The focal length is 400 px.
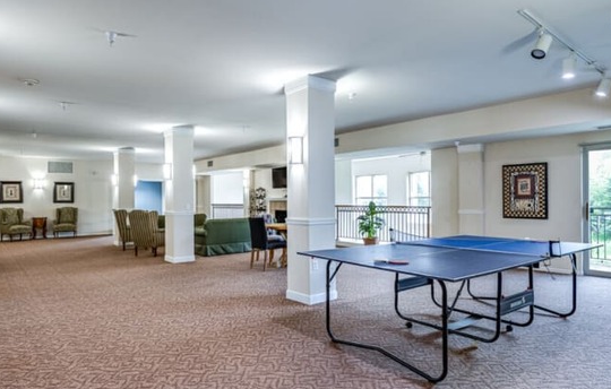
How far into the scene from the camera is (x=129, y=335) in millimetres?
3564

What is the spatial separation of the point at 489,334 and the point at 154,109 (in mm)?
5287

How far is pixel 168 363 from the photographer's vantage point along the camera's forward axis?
2954 mm

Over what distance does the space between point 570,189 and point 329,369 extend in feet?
17.4

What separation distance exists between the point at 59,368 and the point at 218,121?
4.91 meters

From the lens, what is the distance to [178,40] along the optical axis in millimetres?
3507

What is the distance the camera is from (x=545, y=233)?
6452 millimetres

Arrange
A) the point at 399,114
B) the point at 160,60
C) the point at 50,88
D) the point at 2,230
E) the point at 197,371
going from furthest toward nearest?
the point at 2,230 > the point at 399,114 > the point at 50,88 > the point at 160,60 > the point at 197,371

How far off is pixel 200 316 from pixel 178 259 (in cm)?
359

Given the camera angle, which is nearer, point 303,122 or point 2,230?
point 303,122

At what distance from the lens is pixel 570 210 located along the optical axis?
20.3ft

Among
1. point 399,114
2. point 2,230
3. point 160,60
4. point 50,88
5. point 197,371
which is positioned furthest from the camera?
point 2,230

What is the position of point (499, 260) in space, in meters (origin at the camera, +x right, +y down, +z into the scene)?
(1.51, 0.52, 3.14)

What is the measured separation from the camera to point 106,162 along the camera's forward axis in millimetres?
13305

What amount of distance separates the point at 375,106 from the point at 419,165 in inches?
264

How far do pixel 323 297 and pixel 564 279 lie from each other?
146 inches

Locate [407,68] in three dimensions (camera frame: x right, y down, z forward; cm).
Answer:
(109, -134, 430)

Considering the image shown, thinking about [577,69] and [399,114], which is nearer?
[577,69]

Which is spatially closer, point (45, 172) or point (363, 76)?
point (363, 76)

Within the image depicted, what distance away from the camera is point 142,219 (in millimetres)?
8252

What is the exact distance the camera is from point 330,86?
15.4ft

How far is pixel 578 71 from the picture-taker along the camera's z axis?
4.39 metres

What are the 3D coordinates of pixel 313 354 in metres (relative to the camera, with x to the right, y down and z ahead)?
(0.07, 1.25, 3.13)
